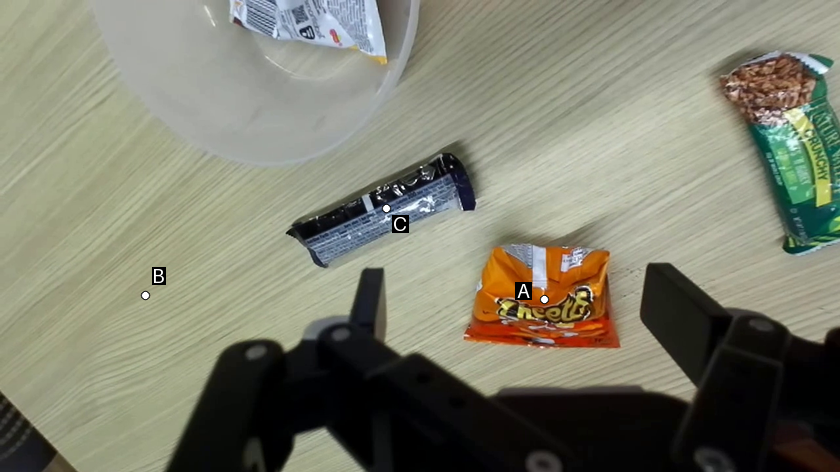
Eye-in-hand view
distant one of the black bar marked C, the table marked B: The table
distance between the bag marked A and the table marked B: 39 cm
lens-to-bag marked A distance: 34 cm
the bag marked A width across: 9 cm
